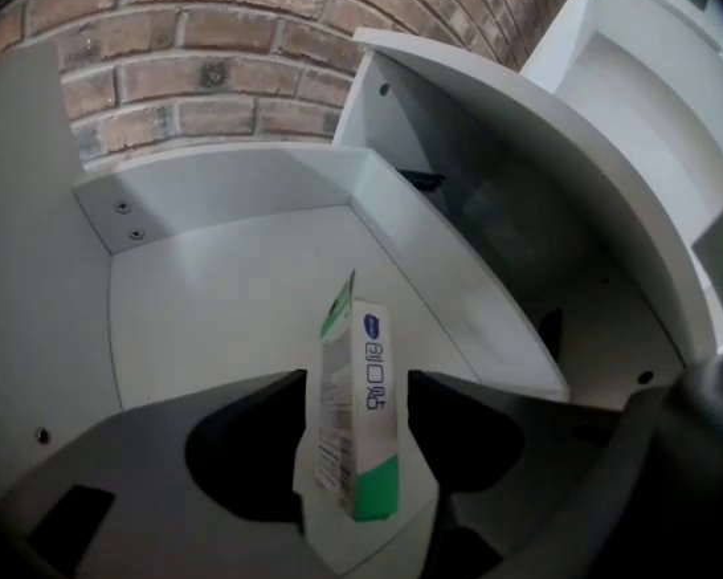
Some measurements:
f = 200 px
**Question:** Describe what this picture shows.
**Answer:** A gripper's dark jaws are positioned around a small white and green box inside an open white drawer, with a brick-patterned surface behind it.

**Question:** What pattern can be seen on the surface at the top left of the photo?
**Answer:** It has a pattern of reddish-brown bricks separated by pale mortar lines.

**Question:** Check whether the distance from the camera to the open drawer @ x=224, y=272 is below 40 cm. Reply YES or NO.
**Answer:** YES

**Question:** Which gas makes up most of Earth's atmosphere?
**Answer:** Nitrogen

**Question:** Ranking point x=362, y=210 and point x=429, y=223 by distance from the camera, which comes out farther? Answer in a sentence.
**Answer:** It would be point x=362, y=210.

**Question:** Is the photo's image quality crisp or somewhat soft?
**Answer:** Somewhat soft

